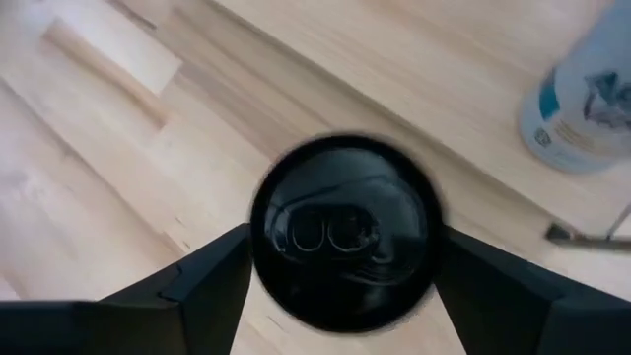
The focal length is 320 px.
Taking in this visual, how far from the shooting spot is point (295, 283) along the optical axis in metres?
0.094

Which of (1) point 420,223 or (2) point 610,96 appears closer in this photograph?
(1) point 420,223

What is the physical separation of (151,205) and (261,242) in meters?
0.227

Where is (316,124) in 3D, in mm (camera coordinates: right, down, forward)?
(4, -45, 260)

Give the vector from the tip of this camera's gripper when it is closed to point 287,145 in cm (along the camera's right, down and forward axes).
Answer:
(-3.1, -4.7, 15.4)

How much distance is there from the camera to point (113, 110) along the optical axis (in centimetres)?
31.1

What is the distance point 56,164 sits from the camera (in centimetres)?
31.7

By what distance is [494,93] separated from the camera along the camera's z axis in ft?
0.622

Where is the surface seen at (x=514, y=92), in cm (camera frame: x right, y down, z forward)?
(12.0, -5.2, 18.7)

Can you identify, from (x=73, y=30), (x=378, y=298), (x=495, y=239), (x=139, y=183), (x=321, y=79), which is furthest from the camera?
(x=73, y=30)

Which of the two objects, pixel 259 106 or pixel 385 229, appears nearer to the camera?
pixel 385 229

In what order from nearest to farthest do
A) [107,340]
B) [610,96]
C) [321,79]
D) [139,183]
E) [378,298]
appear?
[107,340] < [378,298] < [610,96] < [321,79] < [139,183]

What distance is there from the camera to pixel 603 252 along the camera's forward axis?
0.666ft

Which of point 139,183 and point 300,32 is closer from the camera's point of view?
point 300,32

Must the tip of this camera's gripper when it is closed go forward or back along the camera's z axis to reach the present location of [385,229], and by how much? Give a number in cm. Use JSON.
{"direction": "back", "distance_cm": 1.8}

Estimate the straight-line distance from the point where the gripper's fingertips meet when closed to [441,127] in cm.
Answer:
12.0

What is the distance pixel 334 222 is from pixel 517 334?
5.0 centimetres

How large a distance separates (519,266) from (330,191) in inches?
1.98

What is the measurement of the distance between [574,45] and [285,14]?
0.184m

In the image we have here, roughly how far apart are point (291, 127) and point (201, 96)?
9.4 centimetres

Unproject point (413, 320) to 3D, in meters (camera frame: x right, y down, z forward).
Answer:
(0.071, 0.099, 0.221)

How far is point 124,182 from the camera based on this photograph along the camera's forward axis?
295 mm

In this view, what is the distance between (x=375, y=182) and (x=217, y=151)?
0.212m

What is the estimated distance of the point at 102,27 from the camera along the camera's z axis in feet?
1.090

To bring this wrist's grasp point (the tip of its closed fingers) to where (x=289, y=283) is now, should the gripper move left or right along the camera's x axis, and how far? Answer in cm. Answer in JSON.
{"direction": "left", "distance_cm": 1.7}

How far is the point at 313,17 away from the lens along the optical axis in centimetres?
22.6

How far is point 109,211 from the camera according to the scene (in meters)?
0.294
